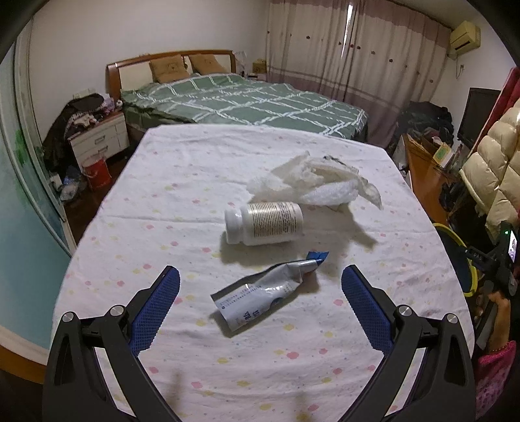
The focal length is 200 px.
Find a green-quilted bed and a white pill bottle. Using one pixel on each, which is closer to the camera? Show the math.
Green-quilted bed: pixel (244, 101), depth ≈ 138.5 cm
White pill bottle: pixel (265, 222), depth ≈ 20.7 cm
Depths: 20.7 < 138.5
Answer: white pill bottle
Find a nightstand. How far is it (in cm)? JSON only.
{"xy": [97, 140], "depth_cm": 125.4}
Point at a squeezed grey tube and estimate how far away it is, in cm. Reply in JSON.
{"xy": [263, 297], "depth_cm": 17.1}
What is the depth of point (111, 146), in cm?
141.8
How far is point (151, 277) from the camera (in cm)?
18.7
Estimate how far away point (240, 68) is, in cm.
263.8
